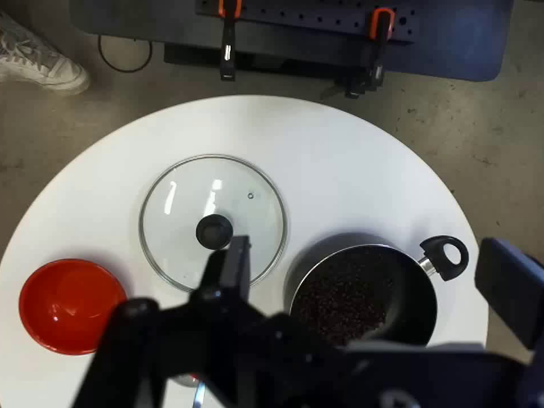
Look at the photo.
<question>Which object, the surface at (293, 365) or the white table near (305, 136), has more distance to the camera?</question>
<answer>The white table near (305, 136)</answer>
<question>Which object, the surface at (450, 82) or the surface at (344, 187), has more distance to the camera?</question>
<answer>The surface at (450, 82)</answer>
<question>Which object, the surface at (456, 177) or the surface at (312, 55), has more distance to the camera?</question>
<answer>The surface at (456, 177)</answer>
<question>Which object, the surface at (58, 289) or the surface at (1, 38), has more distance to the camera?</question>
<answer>The surface at (1, 38)</answer>
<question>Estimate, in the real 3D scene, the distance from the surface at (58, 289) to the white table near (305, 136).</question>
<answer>490 mm</answer>
